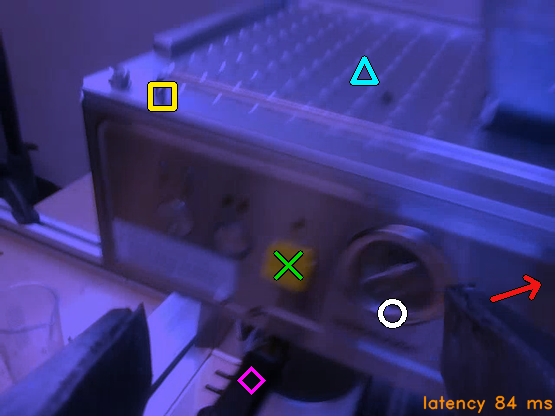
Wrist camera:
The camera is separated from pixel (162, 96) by 23.6 cm.
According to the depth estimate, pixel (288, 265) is 23.5 cm from the camera.
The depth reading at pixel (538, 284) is 19.6 cm.
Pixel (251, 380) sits 29.1 cm from the camera.
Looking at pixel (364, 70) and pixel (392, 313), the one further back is pixel (364, 70).
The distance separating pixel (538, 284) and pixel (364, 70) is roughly 16.2 cm.
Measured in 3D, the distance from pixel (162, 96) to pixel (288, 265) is 9.3 cm.
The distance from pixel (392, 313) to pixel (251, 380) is 10.1 cm.
